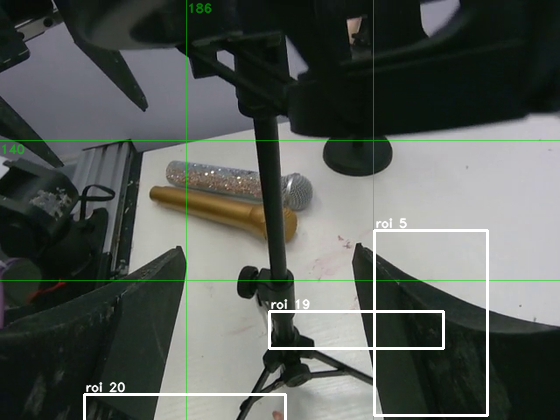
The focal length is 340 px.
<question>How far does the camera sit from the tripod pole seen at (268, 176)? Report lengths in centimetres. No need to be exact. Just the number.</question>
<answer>16</answer>
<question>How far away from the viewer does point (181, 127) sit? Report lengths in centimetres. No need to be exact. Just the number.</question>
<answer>67</answer>
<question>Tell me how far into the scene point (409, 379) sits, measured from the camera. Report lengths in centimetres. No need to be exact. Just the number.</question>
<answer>9</answer>
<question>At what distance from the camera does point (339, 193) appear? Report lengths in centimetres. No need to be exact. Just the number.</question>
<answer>50</answer>
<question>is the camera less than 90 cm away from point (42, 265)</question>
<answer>yep</answer>
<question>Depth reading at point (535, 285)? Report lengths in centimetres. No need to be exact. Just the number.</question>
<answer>37</answer>
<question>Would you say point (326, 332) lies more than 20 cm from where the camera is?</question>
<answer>yep</answer>
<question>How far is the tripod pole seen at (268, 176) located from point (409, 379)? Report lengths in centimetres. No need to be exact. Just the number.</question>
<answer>10</answer>
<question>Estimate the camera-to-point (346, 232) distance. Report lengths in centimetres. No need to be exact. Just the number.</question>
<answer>45</answer>
